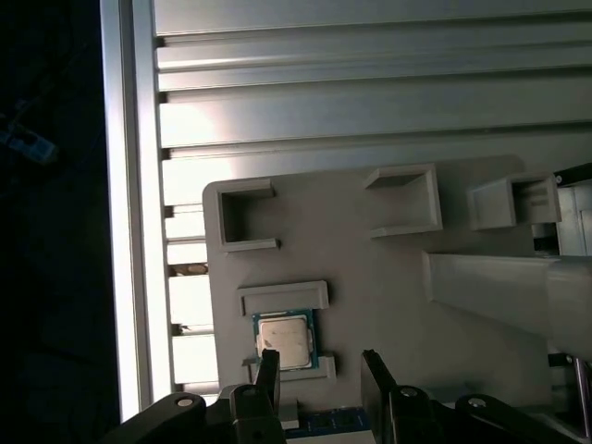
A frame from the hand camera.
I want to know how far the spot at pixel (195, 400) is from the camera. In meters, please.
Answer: 0.107 m
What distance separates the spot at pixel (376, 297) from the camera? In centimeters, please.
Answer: 24.1 cm
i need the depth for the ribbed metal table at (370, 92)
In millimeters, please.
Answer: 254 mm
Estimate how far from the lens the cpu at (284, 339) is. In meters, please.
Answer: 0.225 m
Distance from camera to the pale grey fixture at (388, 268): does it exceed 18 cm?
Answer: yes
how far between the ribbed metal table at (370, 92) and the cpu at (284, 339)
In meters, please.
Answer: 0.176 m
